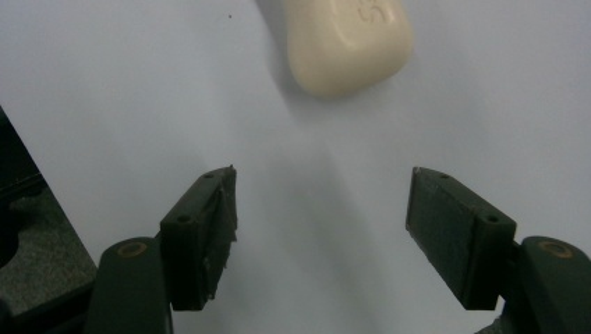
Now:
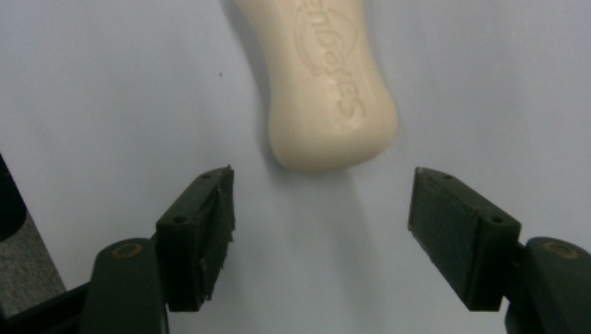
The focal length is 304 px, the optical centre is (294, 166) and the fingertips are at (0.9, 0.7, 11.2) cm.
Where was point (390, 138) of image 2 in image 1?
[409, 53]
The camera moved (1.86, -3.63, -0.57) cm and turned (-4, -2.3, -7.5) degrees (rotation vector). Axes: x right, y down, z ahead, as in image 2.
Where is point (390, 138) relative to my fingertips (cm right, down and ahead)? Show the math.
Same point in image 1: (409, 53)
Lens distortion: small
With the camera's turn undone = (409, 53) rotated by (4, 2.3, 7.5) degrees = (442, 44)
Parallax in y = 44 - 138 = -94 px
Pixels from centre = 44 - 166 = -122 px
Depth = (focal length * move down - pixels from centre * move ahead) / parallax = (304 * (-3.63) - (-122) * (-0.57)) / (-94) = (-1103.52 - 69.54) / (-94) = -1173.06 / (-94) = 12.5 cm
Right of the camera = (x - centre x) * depth / focal length = (390 - 294) * 12.5 / 304 = 3.9 cm
Down from the camera = (y - centre y) * depth / focal length = (138 - 166) * 12.5 / 304 = -1.2 cm
From the fingertips = (right, down, depth) - fingertips = (3.9, -1.2, 12.5) - (0.9, 0.7, 11.2) = (3.0, -1.9, 1.3) cm
Would closing now pinch that exact spot? no
